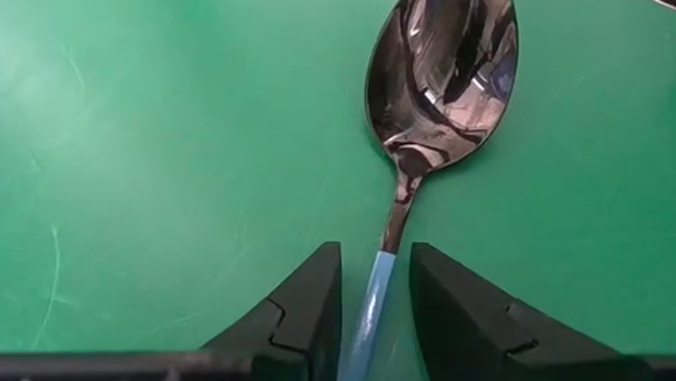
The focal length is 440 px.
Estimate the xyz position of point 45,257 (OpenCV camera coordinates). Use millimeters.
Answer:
(-73, 17, 108)

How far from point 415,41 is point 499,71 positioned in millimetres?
23

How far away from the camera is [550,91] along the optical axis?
13.2cm

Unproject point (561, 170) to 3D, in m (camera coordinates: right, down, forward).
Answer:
(0.060, -0.005, 0.117)

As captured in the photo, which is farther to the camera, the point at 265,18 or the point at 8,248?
the point at 265,18

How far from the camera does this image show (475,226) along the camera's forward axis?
109mm

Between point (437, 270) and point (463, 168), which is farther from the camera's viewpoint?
point (463, 168)

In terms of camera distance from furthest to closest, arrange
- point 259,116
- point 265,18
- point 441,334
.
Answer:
point 265,18 > point 259,116 > point 441,334

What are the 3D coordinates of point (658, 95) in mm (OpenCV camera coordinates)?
(96, -28, 130)

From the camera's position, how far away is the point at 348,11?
0.152 m

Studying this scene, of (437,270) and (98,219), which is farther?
(98,219)

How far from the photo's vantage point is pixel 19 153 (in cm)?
12.5

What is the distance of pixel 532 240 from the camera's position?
0.353ft

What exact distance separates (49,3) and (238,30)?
0.074m

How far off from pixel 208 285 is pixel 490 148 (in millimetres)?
82

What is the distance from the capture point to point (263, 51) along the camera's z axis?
0.143 meters

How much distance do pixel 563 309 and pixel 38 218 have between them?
13.1cm

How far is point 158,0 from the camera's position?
0.517ft

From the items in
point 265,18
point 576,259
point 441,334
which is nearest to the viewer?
point 441,334

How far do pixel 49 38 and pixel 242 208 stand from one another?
0.100 m

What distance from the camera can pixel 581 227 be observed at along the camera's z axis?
0.109 metres

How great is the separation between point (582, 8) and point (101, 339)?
176 mm

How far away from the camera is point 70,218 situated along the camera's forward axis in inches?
4.48
